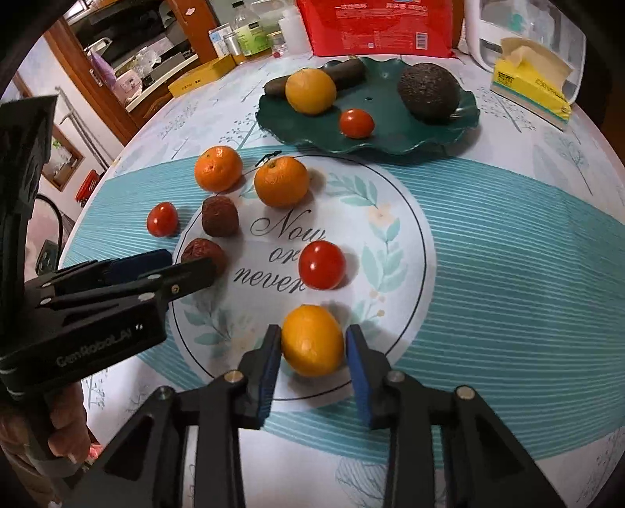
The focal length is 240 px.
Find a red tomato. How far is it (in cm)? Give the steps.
Position in the image: (322, 260)
Edges: (322, 240), (322, 289)
Span in the image = 289 - 240 = 49 px
Actual span ≈ 2.6 cm
Depth = focal length × actual span / span in the image = 240 × 2.6 / 49 = 12.7 cm
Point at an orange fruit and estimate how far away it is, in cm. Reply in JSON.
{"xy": [218, 170], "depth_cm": 17.4}
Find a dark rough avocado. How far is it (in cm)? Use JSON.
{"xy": [428, 88], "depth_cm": 14.2}
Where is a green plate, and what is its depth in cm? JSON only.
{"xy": [398, 133], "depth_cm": 17.9}
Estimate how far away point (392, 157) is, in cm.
17.4
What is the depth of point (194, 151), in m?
0.254
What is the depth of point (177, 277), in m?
0.113
